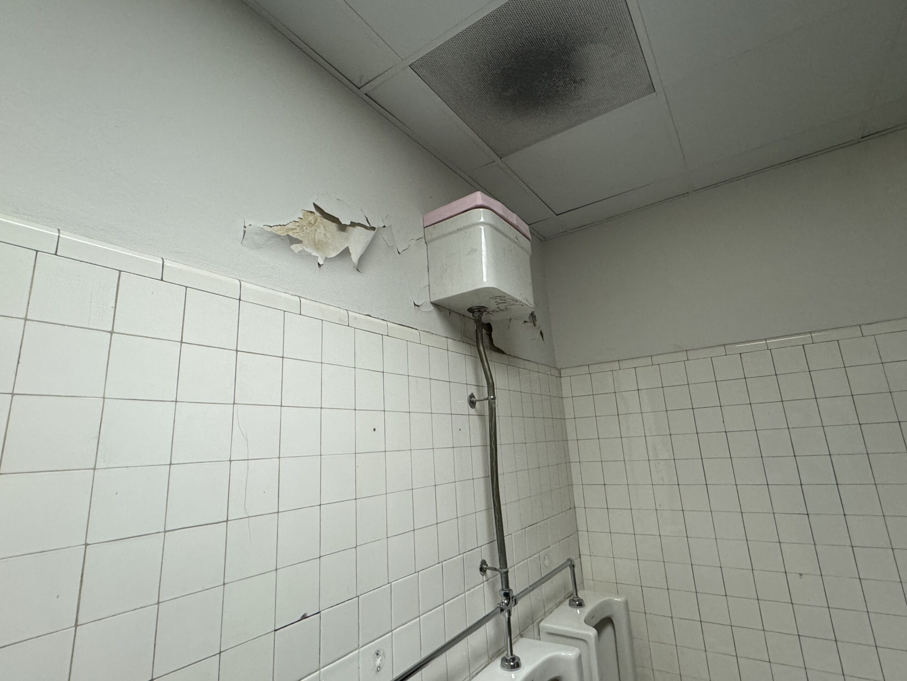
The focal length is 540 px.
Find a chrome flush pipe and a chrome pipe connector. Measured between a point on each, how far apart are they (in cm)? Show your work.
Chrome flush pipe: at (495, 492), depth ≈ 168.6 cm
Chrome pipe connector: at (508, 611), depth ≈ 158.7 cm
Gap across the image ≈ 32.1 cm
Depth gap = 168.6 − 158.7 = 9.9 cm
Total distance = √(gap across the image² + depth gap²) = √(32.1² + 9.9²) = 33.6 cm
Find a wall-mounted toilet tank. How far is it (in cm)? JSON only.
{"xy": [479, 258], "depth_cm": 162.8}
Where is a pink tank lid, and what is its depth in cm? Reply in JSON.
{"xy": [476, 203], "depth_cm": 165.2}
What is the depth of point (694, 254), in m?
2.219
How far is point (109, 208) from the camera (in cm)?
103.4
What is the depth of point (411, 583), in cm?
142.3
